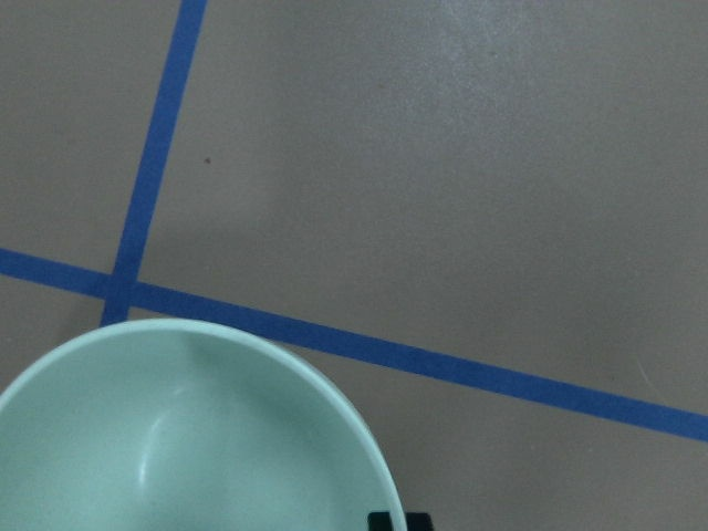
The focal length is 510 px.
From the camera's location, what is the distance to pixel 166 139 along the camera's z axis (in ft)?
0.651

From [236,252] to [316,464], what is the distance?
0.085m

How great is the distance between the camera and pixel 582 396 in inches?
7.72

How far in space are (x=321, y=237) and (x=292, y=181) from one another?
0.95 inches

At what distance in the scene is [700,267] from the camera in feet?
0.642

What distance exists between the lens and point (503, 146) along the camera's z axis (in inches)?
7.74

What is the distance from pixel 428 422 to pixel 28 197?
0.179 m

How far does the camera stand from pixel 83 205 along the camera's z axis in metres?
0.199

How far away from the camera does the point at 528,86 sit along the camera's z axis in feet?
0.645

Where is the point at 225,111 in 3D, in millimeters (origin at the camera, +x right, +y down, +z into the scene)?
(-50, -59, 198)

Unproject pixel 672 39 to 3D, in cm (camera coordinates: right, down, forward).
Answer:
(12.3, -8.7, 19.6)

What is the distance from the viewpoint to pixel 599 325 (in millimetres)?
196

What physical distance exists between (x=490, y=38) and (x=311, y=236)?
0.338ft

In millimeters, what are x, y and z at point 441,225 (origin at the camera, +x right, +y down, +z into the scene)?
(34, -15, 197)

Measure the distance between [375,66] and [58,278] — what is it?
0.487 ft

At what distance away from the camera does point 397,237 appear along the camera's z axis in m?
0.197

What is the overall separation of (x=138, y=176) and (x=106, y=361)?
0.073 metres

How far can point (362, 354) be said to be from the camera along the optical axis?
197 mm
